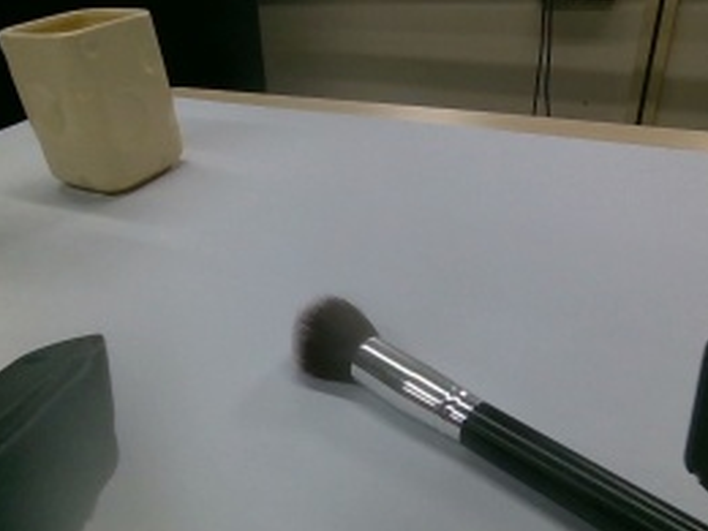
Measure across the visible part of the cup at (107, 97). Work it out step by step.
True size ≈ 9.9 cm
Edge pixels: (28, 119), (167, 81)
Size in pixels = √((167 - 28)² + (119 - 81)²) = 144 px
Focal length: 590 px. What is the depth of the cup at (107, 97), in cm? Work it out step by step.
Depth = focal length · true size / size in pixels = 590 · 9.9 / 144 = 40.6 cm
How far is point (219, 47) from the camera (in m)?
1.276
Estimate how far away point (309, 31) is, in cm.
164.0
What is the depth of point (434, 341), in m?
0.256
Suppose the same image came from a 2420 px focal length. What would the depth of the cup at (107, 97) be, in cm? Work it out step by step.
Depth = focal length · true size / size in pixels = 2420 · 9.9 / 144 = 166.4 cm
